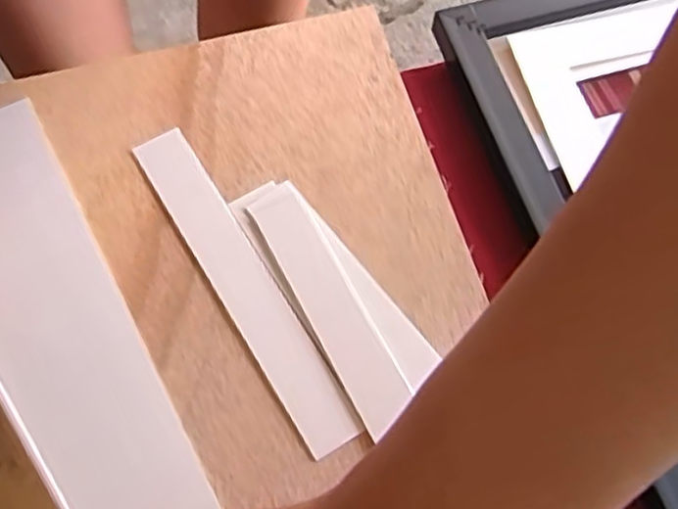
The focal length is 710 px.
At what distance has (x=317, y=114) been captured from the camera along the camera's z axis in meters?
0.364

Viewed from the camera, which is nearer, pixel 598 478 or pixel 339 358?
pixel 598 478

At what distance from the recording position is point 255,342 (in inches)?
12.44

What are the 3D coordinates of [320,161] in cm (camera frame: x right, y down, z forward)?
(-0.9, -4.6, 35.2)

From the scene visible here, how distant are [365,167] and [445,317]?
0.278 ft

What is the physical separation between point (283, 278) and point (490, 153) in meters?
0.120

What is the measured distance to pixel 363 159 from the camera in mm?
354

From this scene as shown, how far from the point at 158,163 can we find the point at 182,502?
0.522 ft

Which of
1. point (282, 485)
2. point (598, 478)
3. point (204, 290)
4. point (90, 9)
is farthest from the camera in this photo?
point (90, 9)

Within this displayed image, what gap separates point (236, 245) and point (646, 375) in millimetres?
212

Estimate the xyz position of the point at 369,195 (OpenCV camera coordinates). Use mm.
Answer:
(15, -29, 347)

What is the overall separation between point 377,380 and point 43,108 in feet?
0.711

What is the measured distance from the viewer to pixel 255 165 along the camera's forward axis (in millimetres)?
351

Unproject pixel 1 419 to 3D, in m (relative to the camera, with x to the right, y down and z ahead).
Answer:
(-0.140, 0.069, 0.295)

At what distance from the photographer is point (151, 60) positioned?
1.218ft

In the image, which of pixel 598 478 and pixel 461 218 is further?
pixel 461 218

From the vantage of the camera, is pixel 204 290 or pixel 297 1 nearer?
pixel 204 290

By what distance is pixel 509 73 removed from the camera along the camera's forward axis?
371 millimetres

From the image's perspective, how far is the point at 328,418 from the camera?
30.3 centimetres

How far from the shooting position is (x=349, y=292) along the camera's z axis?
1.062 feet

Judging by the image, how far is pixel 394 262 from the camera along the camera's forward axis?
0.333 m

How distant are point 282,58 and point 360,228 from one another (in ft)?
0.351

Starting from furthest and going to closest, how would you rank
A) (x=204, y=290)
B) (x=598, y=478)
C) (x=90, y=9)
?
(x=90, y=9) > (x=204, y=290) > (x=598, y=478)
